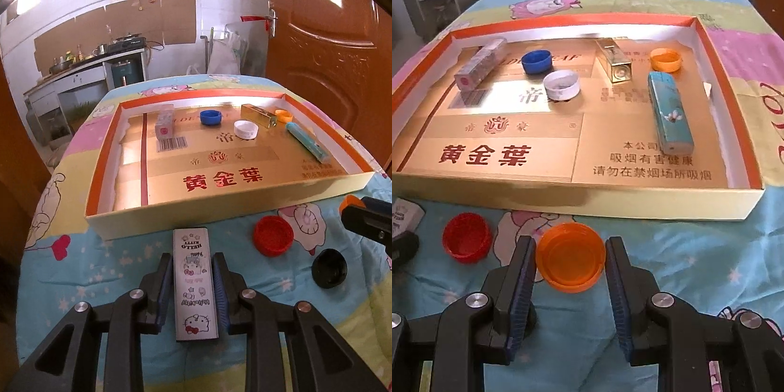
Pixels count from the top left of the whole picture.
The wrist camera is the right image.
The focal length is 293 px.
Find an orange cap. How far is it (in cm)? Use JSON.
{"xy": [571, 264], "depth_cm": 11.8}
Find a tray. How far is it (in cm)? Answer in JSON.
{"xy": [554, 198], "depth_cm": 16.0}
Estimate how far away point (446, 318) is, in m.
0.065
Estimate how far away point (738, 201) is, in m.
0.137
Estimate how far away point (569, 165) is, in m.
0.196
